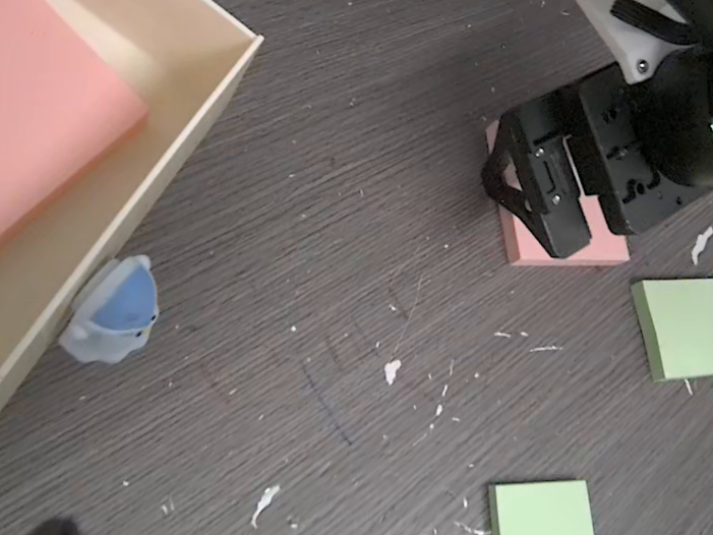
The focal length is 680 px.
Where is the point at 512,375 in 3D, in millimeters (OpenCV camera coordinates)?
(79, 49, 348)

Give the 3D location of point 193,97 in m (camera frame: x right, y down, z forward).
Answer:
(-0.057, -0.058, 0.241)

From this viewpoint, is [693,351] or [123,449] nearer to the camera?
[123,449]

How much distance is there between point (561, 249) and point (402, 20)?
0.169m

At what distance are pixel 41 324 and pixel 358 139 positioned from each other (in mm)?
206

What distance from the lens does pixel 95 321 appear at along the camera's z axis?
197 millimetres

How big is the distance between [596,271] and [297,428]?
195 millimetres

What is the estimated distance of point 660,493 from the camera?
0.363 m

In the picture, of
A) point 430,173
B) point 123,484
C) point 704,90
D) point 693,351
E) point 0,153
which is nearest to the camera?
point 0,153

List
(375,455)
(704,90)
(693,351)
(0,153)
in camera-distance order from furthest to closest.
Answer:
(693,351)
(375,455)
(704,90)
(0,153)

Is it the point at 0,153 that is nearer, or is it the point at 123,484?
the point at 0,153

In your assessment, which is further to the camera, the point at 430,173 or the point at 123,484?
the point at 430,173

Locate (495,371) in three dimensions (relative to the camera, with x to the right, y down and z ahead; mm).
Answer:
(71, 47, 345)

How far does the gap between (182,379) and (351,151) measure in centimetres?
13.3

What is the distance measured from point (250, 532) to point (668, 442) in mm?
229

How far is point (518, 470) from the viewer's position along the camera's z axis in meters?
0.334

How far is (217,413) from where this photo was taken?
289mm

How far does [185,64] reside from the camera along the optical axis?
237 mm

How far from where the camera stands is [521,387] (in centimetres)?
34.8

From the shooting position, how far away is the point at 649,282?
394 millimetres

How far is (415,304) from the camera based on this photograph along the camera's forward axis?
338mm

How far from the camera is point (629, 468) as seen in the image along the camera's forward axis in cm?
36.0

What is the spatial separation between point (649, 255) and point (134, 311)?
0.319 meters
